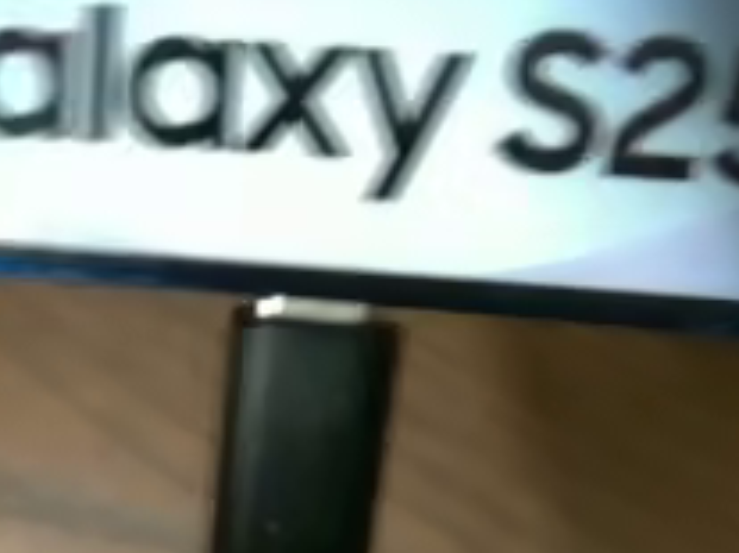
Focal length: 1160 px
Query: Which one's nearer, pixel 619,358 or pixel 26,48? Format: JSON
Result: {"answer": "pixel 26,48"}
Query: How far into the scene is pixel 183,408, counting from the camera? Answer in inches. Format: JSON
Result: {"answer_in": 9.2}
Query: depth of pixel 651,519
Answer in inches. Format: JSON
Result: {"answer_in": 9.1}
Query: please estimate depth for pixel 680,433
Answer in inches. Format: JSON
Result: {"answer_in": 9.2}
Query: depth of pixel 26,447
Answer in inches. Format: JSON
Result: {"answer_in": 9.2}
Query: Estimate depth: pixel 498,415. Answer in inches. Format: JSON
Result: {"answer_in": 9.2}
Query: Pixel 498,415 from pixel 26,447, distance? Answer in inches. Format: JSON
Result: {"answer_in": 3.8}
